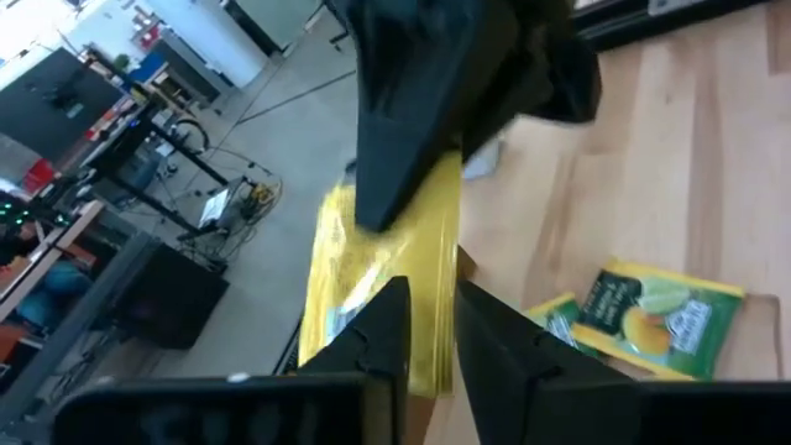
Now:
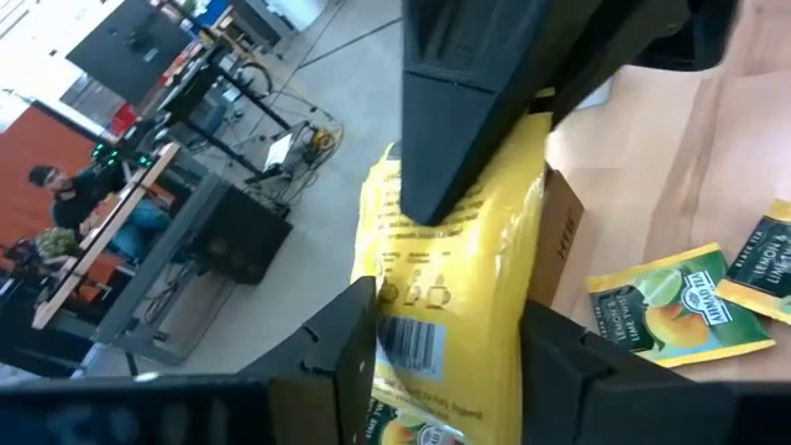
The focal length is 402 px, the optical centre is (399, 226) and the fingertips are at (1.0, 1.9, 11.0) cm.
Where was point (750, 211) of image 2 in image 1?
[594, 266]
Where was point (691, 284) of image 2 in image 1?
[554, 328]
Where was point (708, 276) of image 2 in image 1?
[565, 321]
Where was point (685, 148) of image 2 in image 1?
[551, 212]
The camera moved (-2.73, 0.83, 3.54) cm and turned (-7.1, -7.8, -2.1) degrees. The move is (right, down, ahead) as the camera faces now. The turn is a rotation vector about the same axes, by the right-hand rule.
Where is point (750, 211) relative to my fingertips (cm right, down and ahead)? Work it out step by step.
Same point in image 1: (594, 266)
Lens distortion: small
With the camera's turn undone = (594, 266) rotated by (7.1, 7.8, 2.1) degrees = (665, 226)
Parallax in x = 665 - 750 = -85 px
Pixels from centre = 665 - 399 = 266 px
Depth = (focal length · move right - pixels from centre · move ahead) / parallax = (402 · (-2.73) - 266 · 3.54) / (-85) = (-1097.46 - 941.64) / (-85) = -2039.1 / (-85) = 24.0 cm
Right of the camera ≈ 21.3 cm
Down from the camera ≈ -0.9 cm
Offset = (right, down, depth) - fingertips = (21.3, -0.9, 24.0) - (1.0, 1.9, 11.0) = (20.3, -2.8, 13.0) cm
Between the fingers? no
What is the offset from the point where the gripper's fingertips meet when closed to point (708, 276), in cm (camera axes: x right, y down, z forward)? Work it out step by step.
Same point in image 1: (565, 321)
Lens distortion: small
With the camera's turn undone = (565, 321) rotated by (7.1, 7.8, 2.1) degrees = (626, 281)
Parallax in x = 626 - 708 = -82 px
Pixels from centre = 626 - 399 = 227 px
Depth = (focal length · move right - pixels from centre · move ahead) / parallax = (402 · (-2.73) - 227 · 3.54) / (-82) = (-1097.46 - 803.58) / (-82) = -1901.04 / (-82) = 23.2 cm
Right of the camera ≈ 18.2 cm
Down from the camera ≈ 2.9 cm
Offset = (right, down, depth) - fingertips = (18.2, 2.9, 23.2) - (1.0, 1.9, 11.0) = (17.2, 1.0, 12.2) cm
Between the fingers? no
